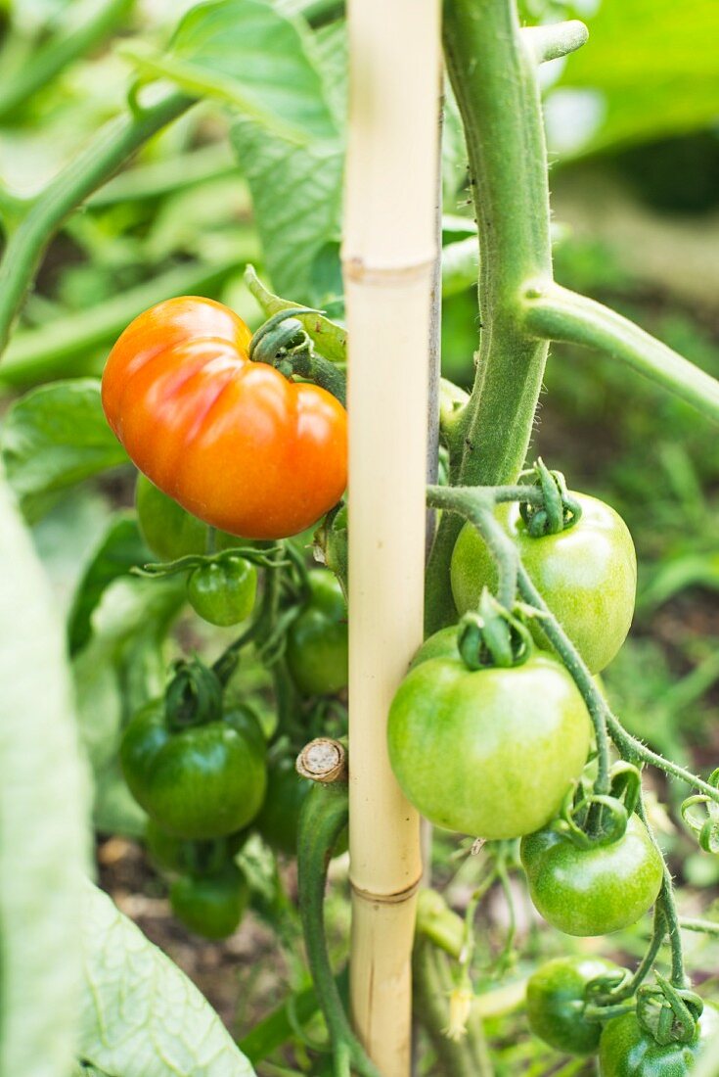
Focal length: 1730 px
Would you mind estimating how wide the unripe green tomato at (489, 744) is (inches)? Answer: 2.0 in.
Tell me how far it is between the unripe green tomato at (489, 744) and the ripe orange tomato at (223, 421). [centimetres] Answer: 12.1 cm.
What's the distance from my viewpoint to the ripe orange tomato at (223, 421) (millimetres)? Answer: 491 mm.
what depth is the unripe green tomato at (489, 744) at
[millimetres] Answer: 444 mm.
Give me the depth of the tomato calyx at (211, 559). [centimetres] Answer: 54.9 cm.
